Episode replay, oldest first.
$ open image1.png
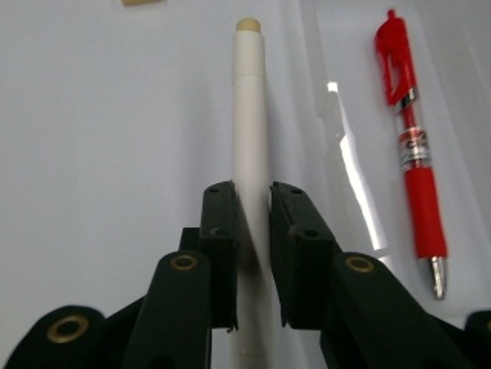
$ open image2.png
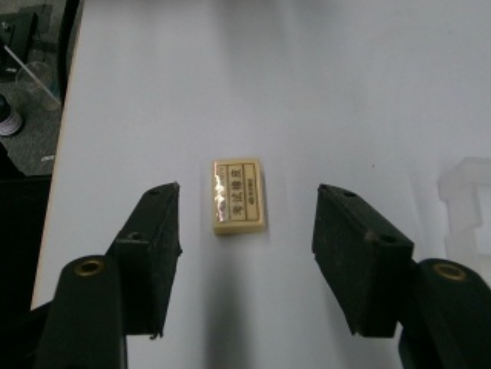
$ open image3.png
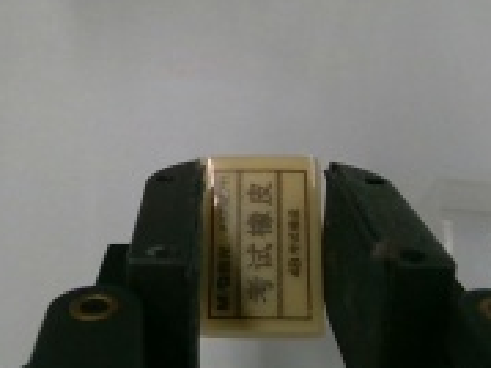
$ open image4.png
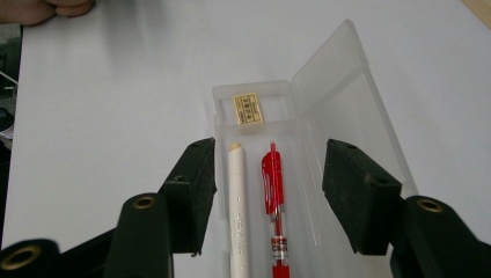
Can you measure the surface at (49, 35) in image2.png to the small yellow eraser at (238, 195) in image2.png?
132.4 centimetres.
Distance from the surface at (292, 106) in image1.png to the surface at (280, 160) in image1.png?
3.1 centimetres.
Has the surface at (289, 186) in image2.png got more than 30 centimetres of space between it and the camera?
No.
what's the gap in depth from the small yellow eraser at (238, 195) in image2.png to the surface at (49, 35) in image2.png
98.5 centimetres.
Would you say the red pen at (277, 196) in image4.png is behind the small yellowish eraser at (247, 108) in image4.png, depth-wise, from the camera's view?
No.
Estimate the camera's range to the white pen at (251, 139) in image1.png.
9.3 centimetres.
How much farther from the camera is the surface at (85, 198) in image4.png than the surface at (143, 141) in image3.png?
3.2 centimetres.
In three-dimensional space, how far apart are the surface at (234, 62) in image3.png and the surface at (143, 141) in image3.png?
3.8 centimetres.
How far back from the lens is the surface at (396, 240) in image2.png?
7.2 centimetres.
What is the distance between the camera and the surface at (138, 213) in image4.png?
6.4 centimetres.
